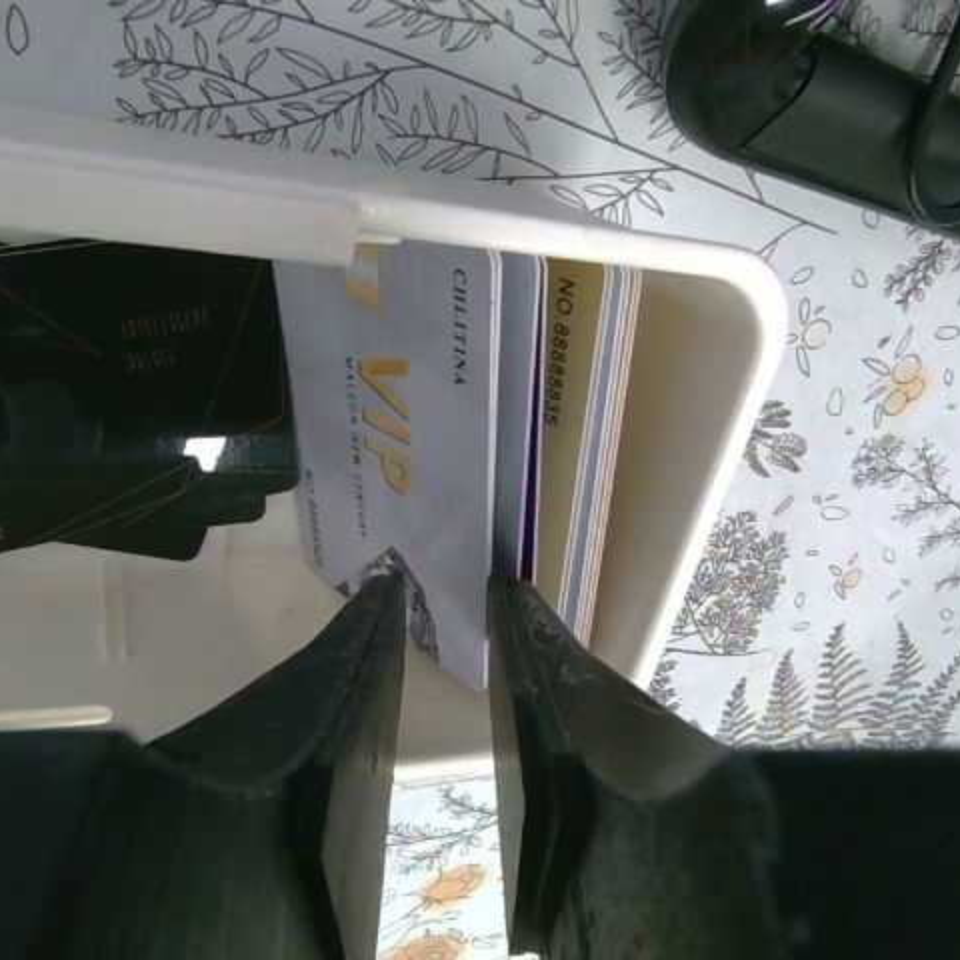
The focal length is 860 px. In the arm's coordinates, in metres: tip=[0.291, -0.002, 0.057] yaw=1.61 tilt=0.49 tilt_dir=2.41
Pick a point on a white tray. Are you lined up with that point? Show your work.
White tray: at (211, 191)
Spot straight below the gripper: (449, 597)
Gap right in the picture ~ -0.032 m
Gap up in the picture ~ 0.072 m
Picture right, in the arm's axes = (cos(yaw), sin(yaw)) = (cos(1.61), sin(1.61)) = (-0.039, 0.999)
Picture up, in the arm's axes = (-sin(yaw), cos(yaw)) = (-0.999, -0.039)
Move = gap right * picture right + gap up * picture up = -0.032 * (-0.039, 0.999) + 0.072 * (-0.999, -0.039) = (-0.071, -0.035) m
Target = tip + move = (0.291, -0.002) + (-0.071, -0.035) = (0.220, -0.037) m
Length of the move = sqrt((-0.071)**2 + (-0.035)**2) = 0.079 m
Lined up (within 0.02 m)? 0.079 >= 0.02, so no
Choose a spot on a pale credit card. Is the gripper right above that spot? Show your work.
Pale credit card: at (401, 381)
Spot straight below the gripper: (449, 597)
Gap right in the picture ~ -0.005 m
Gap up in the picture ~ 0.036 m
Picture right, in the arm's axes = (cos(yaw), sin(yaw)) = (cos(1.61), sin(1.61)) = (-0.039, 0.999)
Picture up, in the arm's axes = (-sin(yaw), cos(yaw)) = (-0.999, -0.039)
Move = gap right * picture right + gap up * picture up = -0.005 * (-0.039, 0.999) + 0.036 * (-0.999, -0.039) = (-0.036, -0.006) m
Target = tip + move = (0.291, -0.002) + (-0.036, -0.006) = (0.255, -0.008) m
Length of the move = sqrt((-0.036)**2 + (-0.006)**2) = 0.036 m
Lined up (within 0.02 m)? 0.036 >= 0.02, so no
